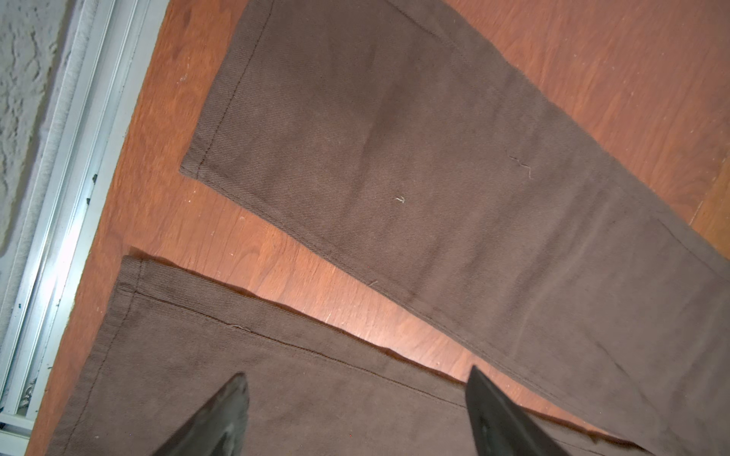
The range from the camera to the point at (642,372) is 11.1 in.
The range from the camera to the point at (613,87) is 9.3 in.
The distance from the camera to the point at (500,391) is 3.1 in.
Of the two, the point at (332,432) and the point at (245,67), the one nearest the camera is the point at (245,67).
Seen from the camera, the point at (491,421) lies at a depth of 3.0 in.
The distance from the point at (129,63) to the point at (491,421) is 12.5 in.
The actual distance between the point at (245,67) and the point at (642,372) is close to 19.2 in.
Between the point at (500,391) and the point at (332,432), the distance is 9.0 in.
